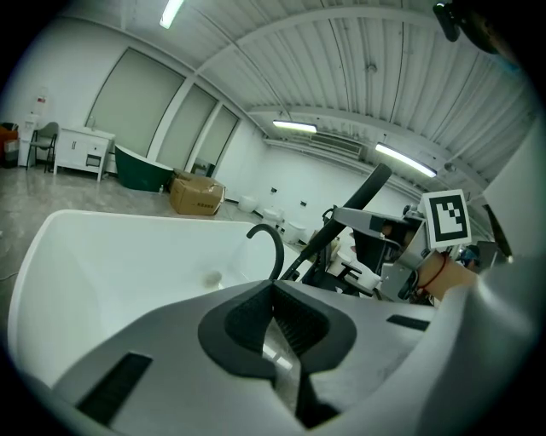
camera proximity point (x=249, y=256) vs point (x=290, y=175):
point (x=249, y=256)
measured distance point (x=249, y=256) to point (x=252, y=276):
18 centimeters
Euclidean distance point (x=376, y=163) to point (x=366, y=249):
384 centimeters
